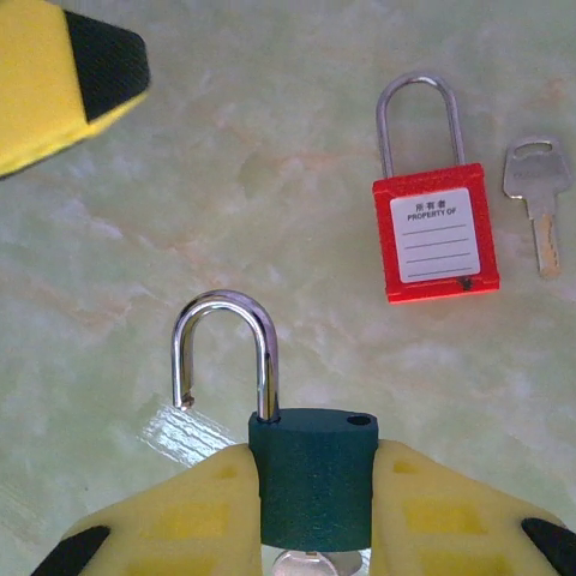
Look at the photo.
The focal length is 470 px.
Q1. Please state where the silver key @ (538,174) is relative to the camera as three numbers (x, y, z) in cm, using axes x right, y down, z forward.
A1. (8.7, -4.3, 17.4)

